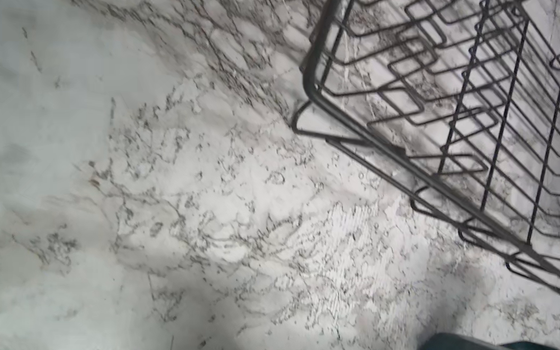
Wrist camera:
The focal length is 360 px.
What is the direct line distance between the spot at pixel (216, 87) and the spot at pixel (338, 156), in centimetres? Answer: The distance is about 11.3 cm.
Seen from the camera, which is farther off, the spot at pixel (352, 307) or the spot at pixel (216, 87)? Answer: Probably the spot at pixel (352, 307).
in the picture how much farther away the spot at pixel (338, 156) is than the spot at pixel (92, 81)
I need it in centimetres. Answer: Something like 8.4 cm.
